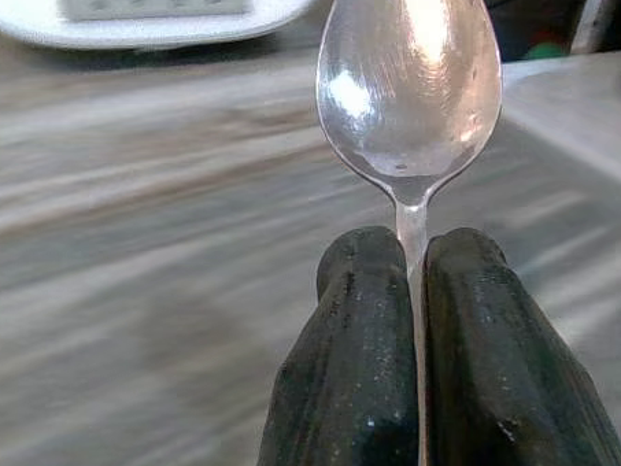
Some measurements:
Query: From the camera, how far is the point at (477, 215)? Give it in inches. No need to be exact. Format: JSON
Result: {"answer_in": 9}
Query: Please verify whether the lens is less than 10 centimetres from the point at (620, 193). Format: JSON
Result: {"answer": false}
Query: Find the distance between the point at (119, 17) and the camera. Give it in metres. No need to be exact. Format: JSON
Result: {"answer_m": 0.37}
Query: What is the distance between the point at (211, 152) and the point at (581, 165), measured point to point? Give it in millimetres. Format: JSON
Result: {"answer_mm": 198}
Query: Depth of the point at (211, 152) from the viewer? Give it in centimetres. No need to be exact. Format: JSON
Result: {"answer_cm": 28}
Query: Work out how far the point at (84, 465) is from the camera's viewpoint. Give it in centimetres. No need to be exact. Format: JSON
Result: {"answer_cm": 14}
